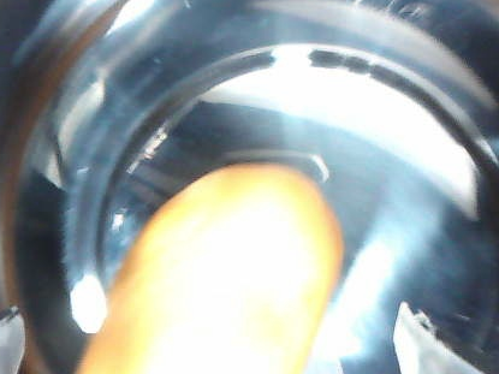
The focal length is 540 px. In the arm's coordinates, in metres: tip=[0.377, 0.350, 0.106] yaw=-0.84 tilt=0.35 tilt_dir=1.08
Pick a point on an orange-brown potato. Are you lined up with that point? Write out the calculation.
Orange-brown potato: at (212, 318)
Where the gripper would land: (220, 324)
Error right in the picture ≈ -0.001 m
Error up in the picture ≈ 0.005 m
Picture right, in the arm's axes = (cos(yaw), sin(yaw)) = (cos(-0.84), sin(-0.84)) = (0.667, -0.745)
Picture up, in the arm's axes = (-sin(yaw), cos(yaw)) = (0.745, 0.667)
Move = error right × picture right + error up × picture up = -0.001 × (0.667, -0.745) + 0.005 × (0.745, 0.667) = (0.003, 0.004) m
Goal = tip + move = (0.377, 0.350) + (0.003, 0.004) = (0.380, 0.354) m
Distance to move = √(0.003² + 0.004²) = 0.005 m
Lined up (within 0.02 m)? 0.005 < 0.02, so yes
